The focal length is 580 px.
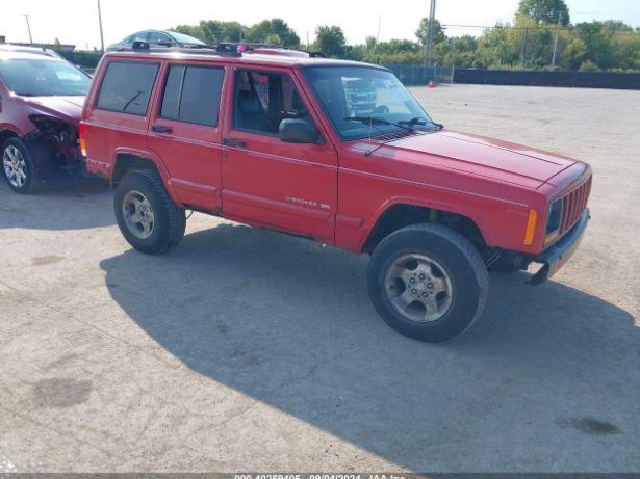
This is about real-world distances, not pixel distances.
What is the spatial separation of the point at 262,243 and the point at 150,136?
1707 millimetres

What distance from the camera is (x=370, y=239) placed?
4.65 meters

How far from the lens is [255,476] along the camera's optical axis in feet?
9.71

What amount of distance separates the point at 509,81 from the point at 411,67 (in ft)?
25.8

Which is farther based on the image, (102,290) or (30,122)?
(30,122)

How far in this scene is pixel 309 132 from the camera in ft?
14.5

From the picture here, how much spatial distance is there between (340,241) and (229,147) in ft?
4.28

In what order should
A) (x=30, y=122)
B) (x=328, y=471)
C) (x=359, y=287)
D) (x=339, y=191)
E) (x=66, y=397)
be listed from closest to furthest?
(x=328, y=471), (x=66, y=397), (x=339, y=191), (x=359, y=287), (x=30, y=122)

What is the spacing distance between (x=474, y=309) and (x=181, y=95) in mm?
3269

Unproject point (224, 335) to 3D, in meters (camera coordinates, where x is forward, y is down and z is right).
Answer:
(4.39, 0.72, -0.72)

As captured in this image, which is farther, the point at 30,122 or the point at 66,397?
the point at 30,122

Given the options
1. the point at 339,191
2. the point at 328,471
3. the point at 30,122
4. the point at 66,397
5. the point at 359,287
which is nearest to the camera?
the point at 328,471

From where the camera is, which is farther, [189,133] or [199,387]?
[189,133]

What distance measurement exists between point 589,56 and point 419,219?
84.0m

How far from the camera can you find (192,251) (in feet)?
20.3

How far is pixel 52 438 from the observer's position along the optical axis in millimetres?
3201

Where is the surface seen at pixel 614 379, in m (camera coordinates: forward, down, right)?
(3.90, 0.95, 1.98)

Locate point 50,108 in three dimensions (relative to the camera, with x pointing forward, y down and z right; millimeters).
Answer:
(8077, -1820, -3738)

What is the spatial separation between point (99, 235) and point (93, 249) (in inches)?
20.1

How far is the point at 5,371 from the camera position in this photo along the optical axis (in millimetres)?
3851

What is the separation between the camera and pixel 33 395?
11.8 feet

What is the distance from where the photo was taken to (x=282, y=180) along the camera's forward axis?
15.7 feet

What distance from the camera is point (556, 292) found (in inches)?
211
